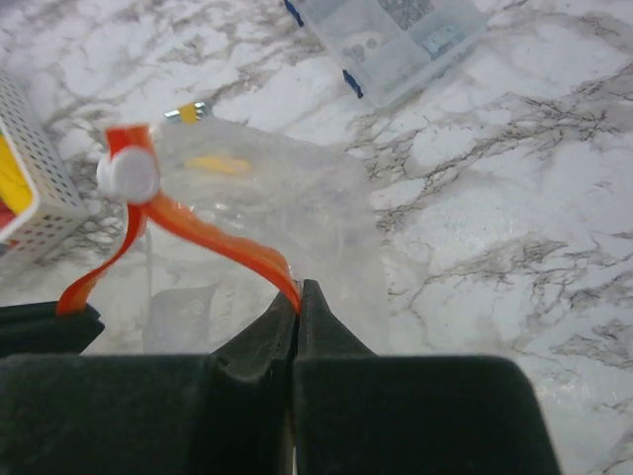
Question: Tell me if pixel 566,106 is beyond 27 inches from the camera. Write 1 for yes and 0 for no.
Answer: 0

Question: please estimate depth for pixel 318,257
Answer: approximately 16.3 inches

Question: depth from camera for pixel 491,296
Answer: approximately 14.6 inches

